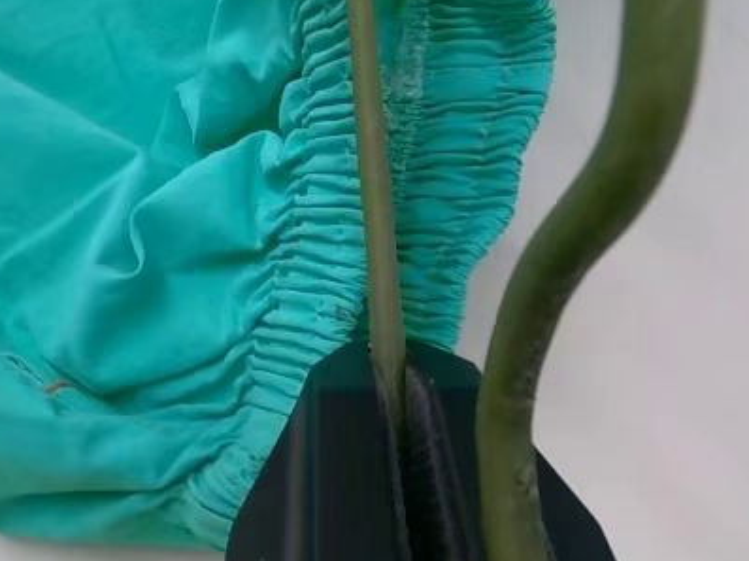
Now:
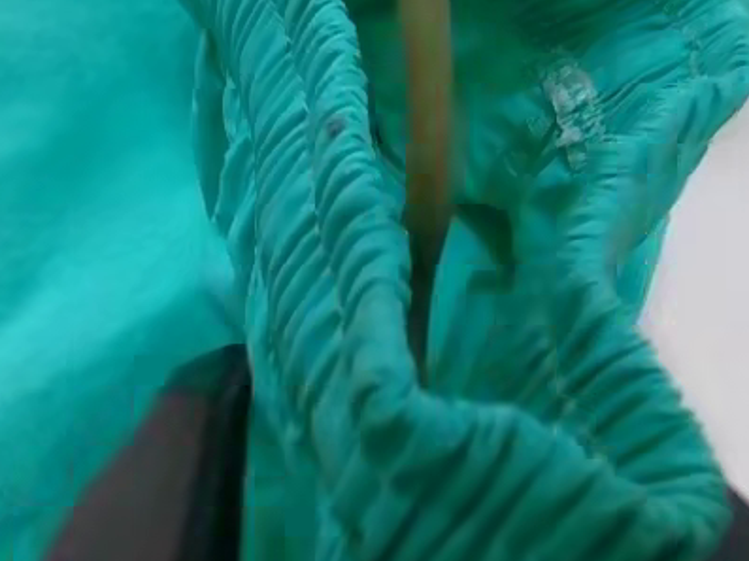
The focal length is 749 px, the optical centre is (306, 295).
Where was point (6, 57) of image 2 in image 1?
out of view
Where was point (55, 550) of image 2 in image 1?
on the gripper
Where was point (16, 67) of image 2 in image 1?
out of view
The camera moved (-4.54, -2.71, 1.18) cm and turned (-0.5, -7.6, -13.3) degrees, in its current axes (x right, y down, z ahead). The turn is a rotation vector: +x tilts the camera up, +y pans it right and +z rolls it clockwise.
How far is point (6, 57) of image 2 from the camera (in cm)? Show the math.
In image 1: out of view, so can't triangulate
Depth by eye ≈ 13.1 cm
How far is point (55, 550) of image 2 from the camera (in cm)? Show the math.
In image 1: it moves with the camera, so can't triangulate
Depth by eye ≈ 6.2 cm
